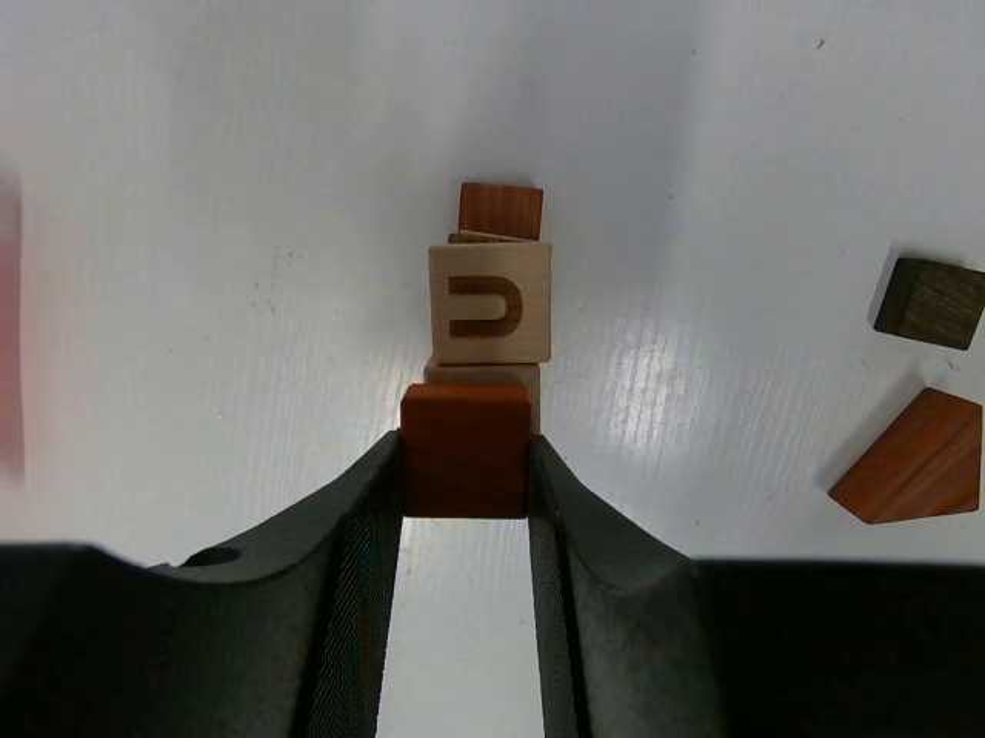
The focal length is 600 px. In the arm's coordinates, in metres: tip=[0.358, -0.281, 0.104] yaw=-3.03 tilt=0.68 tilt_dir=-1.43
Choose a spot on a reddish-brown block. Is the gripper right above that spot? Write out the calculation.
Reddish-brown block: pixel (464, 431)
Going straight down, the gripper lands at: (466, 444)
Gap right in the picture ~ 0.000 m
Gap up in the picture ~ 0.006 m
Picture right, in the arm's axes = (cos(yaw), sin(yaw)) = (cos(-3.03), sin(-3.03)) = (-0.994, -0.111)
Picture up, in the arm's axes = (-sin(yaw), cos(yaw)) = (0.111, -0.994)
Move = gap right * picture right + gap up * picture up = 0.000 * (-0.994, -0.111) + 0.006 * (0.111, -0.994) = (0.001, -0.006) m
Goal = tip + move = (0.358, -0.281) + (0.001, -0.006) = (0.359, -0.287) m
Length of the move = sqrt(0.001**2 + (-0.006)**2) = 0.006 m
Lined up (within 0.02 m)? 0.006 < 0.02, so yes
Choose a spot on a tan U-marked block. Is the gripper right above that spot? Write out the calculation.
Tan U-marked block: pixel (490, 288)
Going straight down, the gripper lands at: (466, 444)
Gap right in the picture ~ 0.005 m
Gap up in the picture ~ 0.039 m
Picture right, in the arm's axes = (cos(yaw), sin(yaw)) = (cos(-3.03), sin(-3.03)) = (-0.994, -0.111)
Picture up, in the arm's axes = (-sin(yaw), cos(yaw)) = (0.111, -0.994)
Move = gap right * picture right + gap up * picture up = 0.005 * (-0.994, -0.111) + 0.039 * (0.111, -0.994) = (-0.001, -0.039) m
Goal = tip + move = (0.358, -0.281) + (-0.001, -0.039) = (0.357, -0.320) m
Length of the move = sqrt((-0.001)**2 + (-0.039)**2) = 0.039 m
Lined up (within 0.02 m)? 0.039 >= 0.02, so no
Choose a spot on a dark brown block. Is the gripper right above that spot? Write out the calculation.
Dark brown block: pixel (918, 472)
Going straight down, the gripper lands at: (466, 444)
Gap right in the picture ~ 0.165 m
Gap up in the picture ~ -0.032 m
Picture right, in the arm's axes = (cos(yaw), sin(yaw)) = (cos(-3.03), sin(-3.03)) = (-0.994, -0.111)
Picture up, in the arm's axes = (-sin(yaw), cos(yaw)) = (0.111, -0.994)
Move = gap right * picture right + gap up * picture up = 0.165 * (-0.994, -0.111) + (-0.032) * (0.111, -0.994) = (-0.168, 0.013) m
Goal = tip + move = (0.358, -0.281) + (-0.168, 0.013) = (0.190, -0.268) m
Length of the move = sqrt((-0.168)**2 + 0.013**2) = 0.169 m
Lined up (within 0.02 m)? 0.169 >= 0.02, so no
